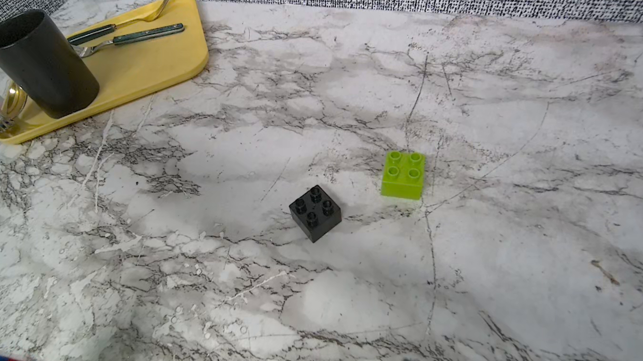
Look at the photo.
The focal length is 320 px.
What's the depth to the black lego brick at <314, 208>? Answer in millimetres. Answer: About 270 millimetres.
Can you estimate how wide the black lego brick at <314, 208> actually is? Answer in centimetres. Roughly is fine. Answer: About 4 centimetres.
